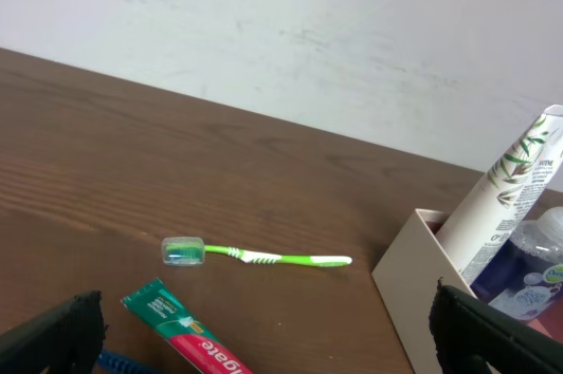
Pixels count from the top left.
Query: If you push the red-green toothpaste tube located at (x=150, y=301) sideways from its right side, as seen from the camera, does it move away from the gripper or toward the gripper?
[A] away from the gripper
[B] toward the gripper
Result: A
Query: A crop window starts centred on the image; to move it farther from the red-green toothpaste tube located at (x=150, y=301), should it slide right or left?
[A] right
[B] left
Result: A
Query: Rotating the image by a half turn, which half holds the green toothbrush located at (x=184, y=248), right or left?
[A] left
[B] right
Result: B
Query: In the unaltered camera image, is the green toothbrush located at (x=184, y=248) to the right or left of the gripper?
[A] right
[B] left
Result: B
